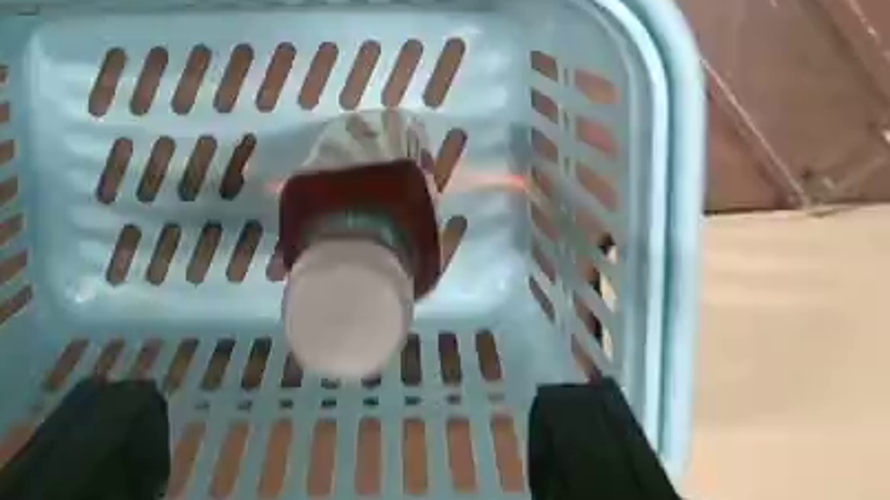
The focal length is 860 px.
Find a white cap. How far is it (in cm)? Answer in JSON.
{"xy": [346, 308], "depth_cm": 25.4}
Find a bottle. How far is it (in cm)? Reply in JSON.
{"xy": [361, 255], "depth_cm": 26.4}
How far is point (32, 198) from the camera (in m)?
0.441
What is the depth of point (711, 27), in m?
0.442
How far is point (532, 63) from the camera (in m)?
0.417
